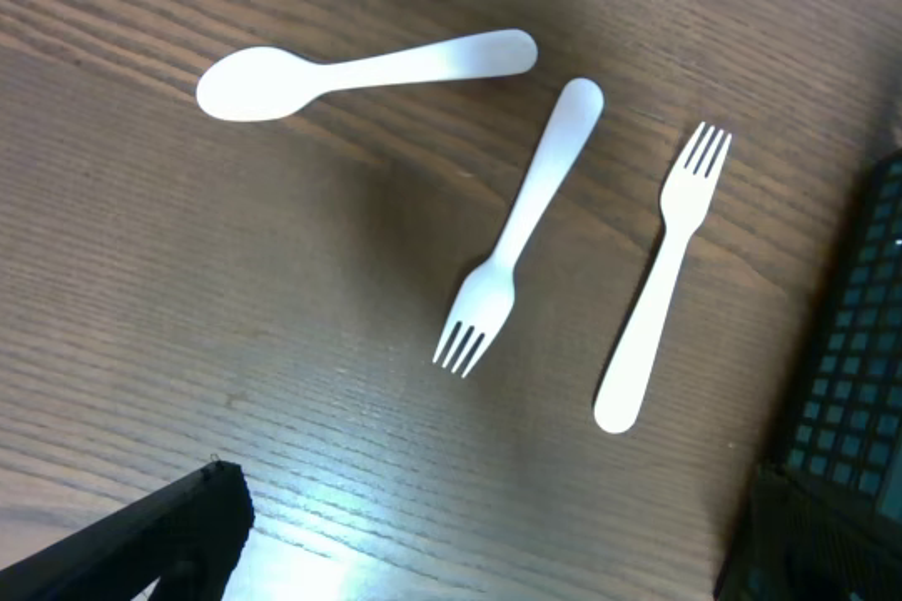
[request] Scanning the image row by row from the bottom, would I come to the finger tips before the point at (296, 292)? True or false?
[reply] True.
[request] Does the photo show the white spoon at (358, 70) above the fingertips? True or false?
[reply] True.
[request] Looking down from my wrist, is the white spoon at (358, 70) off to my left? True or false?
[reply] true
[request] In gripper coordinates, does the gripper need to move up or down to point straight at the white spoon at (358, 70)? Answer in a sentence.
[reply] In the end effector's frame, the vertical direction toward the white spoon at (358, 70) is up.
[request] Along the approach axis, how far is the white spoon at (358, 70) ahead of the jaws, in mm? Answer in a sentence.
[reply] In the pointing direction, the distance still to close between the jaws and the white spoon at (358, 70) is 207 mm.
